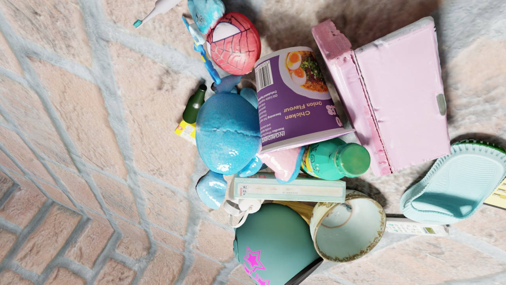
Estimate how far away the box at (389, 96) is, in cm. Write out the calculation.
Opposite edges: (328, 19), (381, 176)
Actual size across the view ≈ 21.9 cm
Apparent size = √((381 - 328)² + (176 - 19)²) = 166 px
Focal length ≈ 360 px
Distance = focal length · actual size / apparent size = 360 · 21.9 / 166 = 47.5 cm
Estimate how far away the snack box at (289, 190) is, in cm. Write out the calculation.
Opposite edges: (232, 184), (346, 189)
Actual size across the view ≈ 21.5 cm
Apparent size = √((346 - 232)² + (189 - 184)²) = 114 px
Distance = focal length · actual size / apparent size = 360 · 21.5 / 114 = 67.9 cm
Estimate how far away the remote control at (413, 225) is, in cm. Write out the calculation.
Opposite edges: (386, 224), (448, 229)
Actual size across the view ≈ 13.3 cm
Apparent size = √((448 - 386)² + (229 - 224)²) = 62 px
Distance = focal length · actual size / apparent size = 360 · 13.3 / 62 = 77.2 cm
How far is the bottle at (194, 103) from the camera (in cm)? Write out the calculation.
Opposite edges: (204, 83), (186, 122)
Actual size across the view ≈ 8.3 cm
Apparent size = √((204 - 186)² + (122 - 83)²) = 43 px
Distance = focal length · actual size / apparent size = 360 · 8.3 / 43 = 69.5 cm
